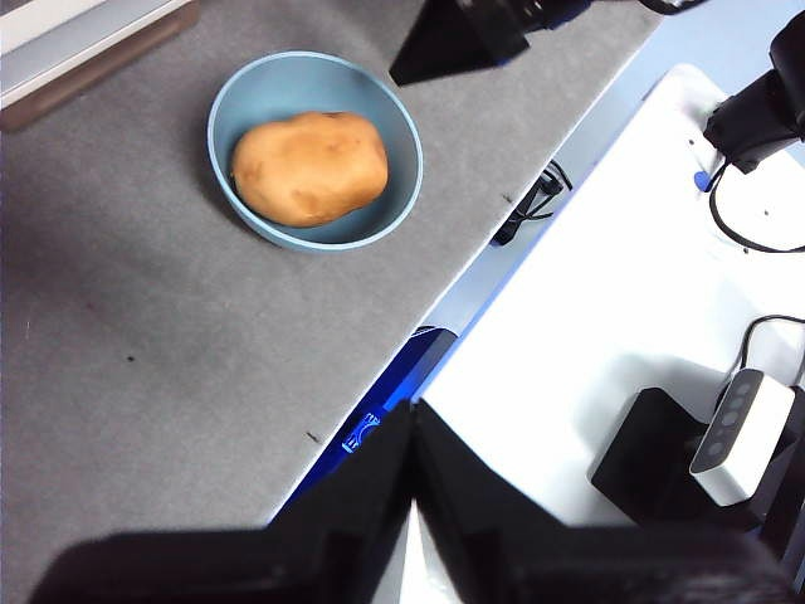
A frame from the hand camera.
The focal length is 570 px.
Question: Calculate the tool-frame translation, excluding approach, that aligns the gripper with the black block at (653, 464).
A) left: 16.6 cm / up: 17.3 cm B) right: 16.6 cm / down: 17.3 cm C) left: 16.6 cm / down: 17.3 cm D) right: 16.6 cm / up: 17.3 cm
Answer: B) right: 16.6 cm / down: 17.3 cm

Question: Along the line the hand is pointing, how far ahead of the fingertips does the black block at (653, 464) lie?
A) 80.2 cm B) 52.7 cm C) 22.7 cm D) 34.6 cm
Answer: C) 22.7 cm

